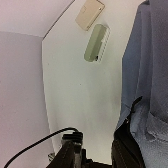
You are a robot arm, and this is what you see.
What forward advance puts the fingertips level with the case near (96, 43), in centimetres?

approximately 25 cm

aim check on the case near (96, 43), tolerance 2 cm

no

